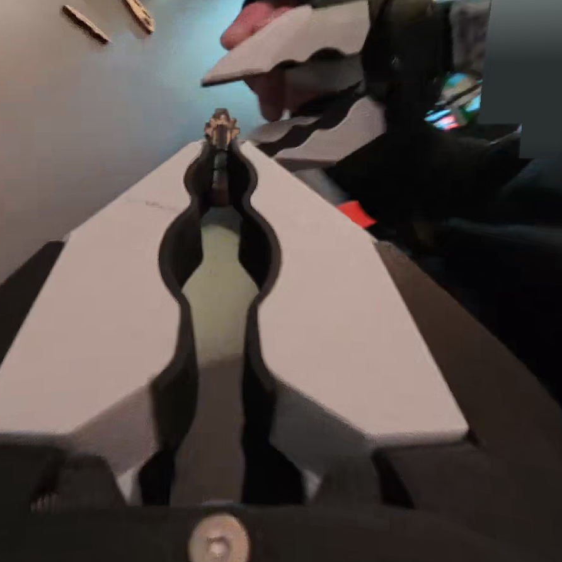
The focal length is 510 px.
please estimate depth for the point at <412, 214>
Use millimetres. 470 mm.
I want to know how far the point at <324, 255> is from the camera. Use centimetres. 9.3 cm.
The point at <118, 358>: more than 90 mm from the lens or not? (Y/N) N.
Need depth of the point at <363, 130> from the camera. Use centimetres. 26.6 cm.
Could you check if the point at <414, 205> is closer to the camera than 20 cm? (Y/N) N.
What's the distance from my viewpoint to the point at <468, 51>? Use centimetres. 27.9 cm.
